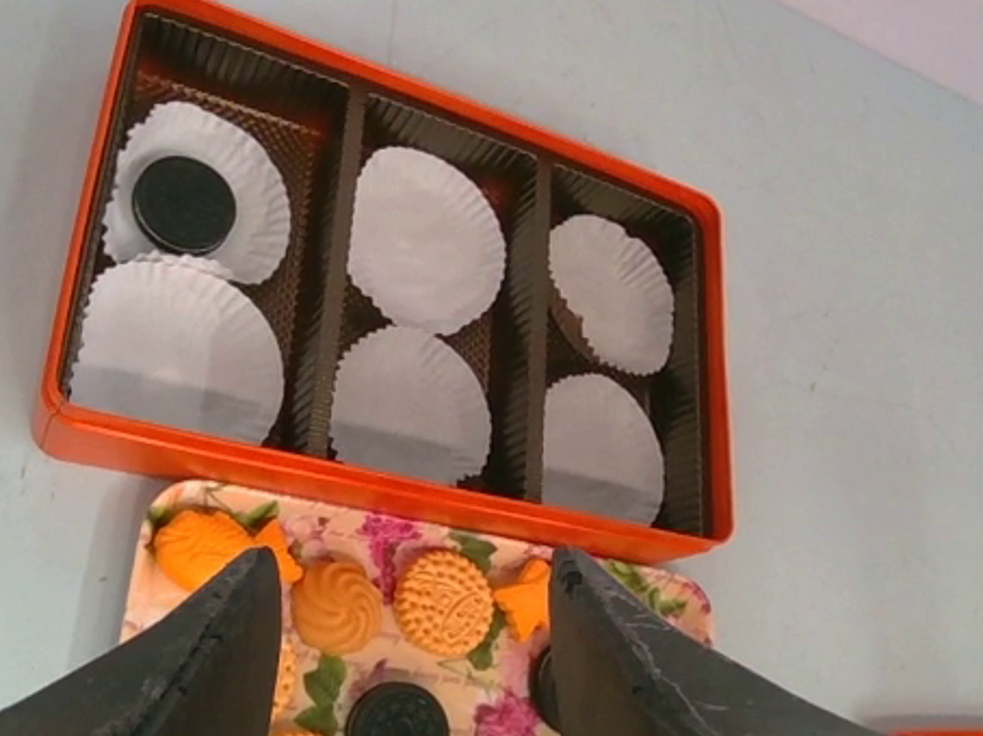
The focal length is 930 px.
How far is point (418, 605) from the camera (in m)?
0.42
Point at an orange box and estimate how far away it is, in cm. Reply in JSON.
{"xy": [325, 107], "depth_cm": 44.7}
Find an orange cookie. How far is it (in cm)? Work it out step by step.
Location: (440, 600)
Edge pixels: (409, 569), (479, 639)
Size in pixels = √((479 − 409)² + (639 − 569)²) = 99 px
True size ≈ 4.6 cm
Distance from the camera = focal length × true size / size in pixels = 930 × 4.6 / 99 = 43.2 cm
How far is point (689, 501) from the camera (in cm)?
47.3
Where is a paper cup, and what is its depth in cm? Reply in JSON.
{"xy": [427, 247], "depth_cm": 46.7}
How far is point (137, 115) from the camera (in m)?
0.42
